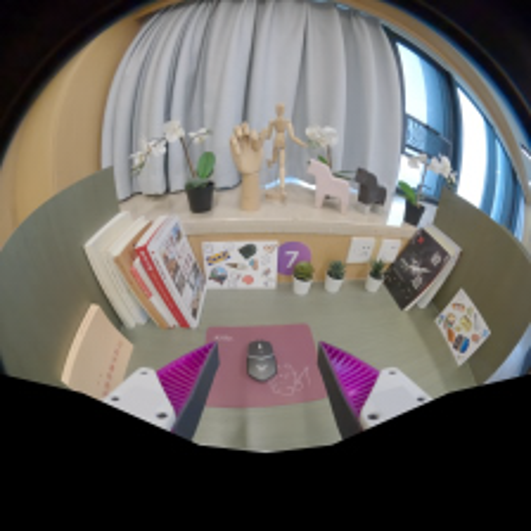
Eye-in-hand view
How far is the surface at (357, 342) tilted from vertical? roughly 90°
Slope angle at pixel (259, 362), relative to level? roughly 11°
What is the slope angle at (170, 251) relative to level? roughly 79°
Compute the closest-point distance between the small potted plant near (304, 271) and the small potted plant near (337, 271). roughly 0.044 m
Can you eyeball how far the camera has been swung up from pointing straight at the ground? roughly 54°
